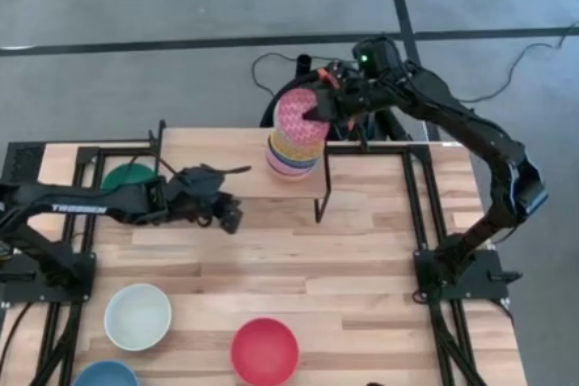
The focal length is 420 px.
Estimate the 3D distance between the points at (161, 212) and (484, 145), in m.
0.56
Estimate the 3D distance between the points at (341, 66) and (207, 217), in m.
0.41
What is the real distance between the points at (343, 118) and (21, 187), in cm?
59.7
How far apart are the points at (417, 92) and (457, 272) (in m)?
0.46
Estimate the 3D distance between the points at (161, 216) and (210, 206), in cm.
12.7
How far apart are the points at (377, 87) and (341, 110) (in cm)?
8.2
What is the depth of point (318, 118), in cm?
78.5
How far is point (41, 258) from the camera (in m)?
0.85
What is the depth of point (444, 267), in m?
0.92
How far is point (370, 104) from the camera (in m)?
0.79
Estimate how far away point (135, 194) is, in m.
0.77
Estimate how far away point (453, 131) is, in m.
0.70
